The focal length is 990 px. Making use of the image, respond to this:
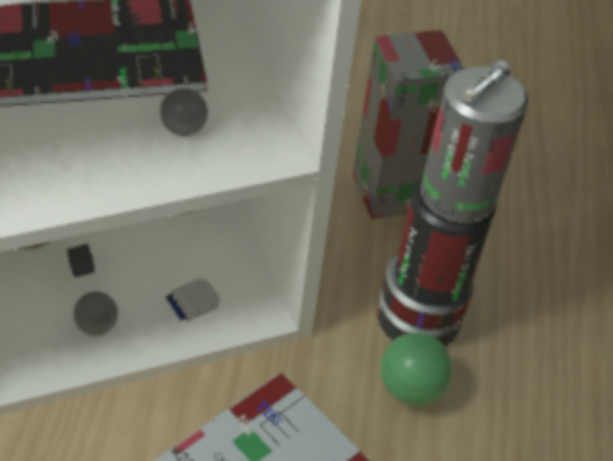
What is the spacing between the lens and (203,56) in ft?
2.920

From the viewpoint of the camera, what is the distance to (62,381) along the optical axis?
0.905 meters

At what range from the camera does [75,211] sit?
2.469 feet

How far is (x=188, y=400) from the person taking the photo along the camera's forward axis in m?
0.922

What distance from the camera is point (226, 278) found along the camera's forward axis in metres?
1.002

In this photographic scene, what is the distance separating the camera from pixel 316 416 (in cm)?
89.5

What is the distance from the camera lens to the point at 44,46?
34.05 inches

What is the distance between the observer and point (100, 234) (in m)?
1.026

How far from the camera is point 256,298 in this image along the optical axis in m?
0.988
